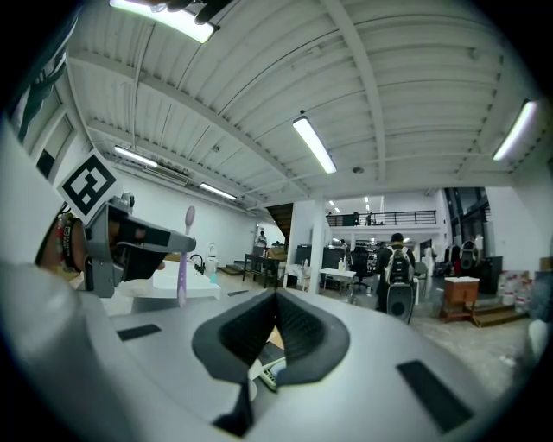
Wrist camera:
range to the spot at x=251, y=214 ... 5.36m
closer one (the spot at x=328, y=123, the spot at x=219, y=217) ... the spot at x=328, y=123
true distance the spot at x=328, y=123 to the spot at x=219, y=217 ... 4.57m
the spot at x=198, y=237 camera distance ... 4.16m
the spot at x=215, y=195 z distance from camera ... 4.50m
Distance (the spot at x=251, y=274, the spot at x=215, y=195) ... 3.13m
